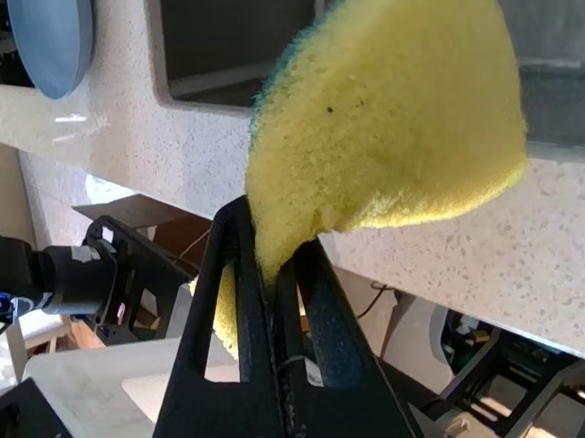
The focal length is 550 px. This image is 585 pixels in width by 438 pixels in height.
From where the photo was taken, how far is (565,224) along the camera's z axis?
0.948 ft

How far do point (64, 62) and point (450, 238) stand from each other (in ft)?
1.565

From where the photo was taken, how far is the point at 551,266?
0.298 m

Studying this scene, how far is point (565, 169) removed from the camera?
284 millimetres

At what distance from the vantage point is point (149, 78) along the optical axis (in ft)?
1.709

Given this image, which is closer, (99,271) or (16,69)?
(99,271)

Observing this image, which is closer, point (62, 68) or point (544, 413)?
point (62, 68)

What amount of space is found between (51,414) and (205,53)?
380mm

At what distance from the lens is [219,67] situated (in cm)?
56.2

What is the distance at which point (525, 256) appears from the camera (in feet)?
1.008

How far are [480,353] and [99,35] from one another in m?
0.794

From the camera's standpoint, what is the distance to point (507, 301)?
0.320 meters

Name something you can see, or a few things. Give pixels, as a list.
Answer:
- sponge (394, 103)

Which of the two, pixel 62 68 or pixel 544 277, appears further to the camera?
pixel 62 68

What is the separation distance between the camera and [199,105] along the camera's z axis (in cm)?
48.5

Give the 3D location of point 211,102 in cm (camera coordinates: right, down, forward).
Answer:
(-7.4, -10.6, 49.3)

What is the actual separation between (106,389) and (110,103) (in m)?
0.353

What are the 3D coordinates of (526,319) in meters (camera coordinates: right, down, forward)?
(0.125, 0.055, 0.316)
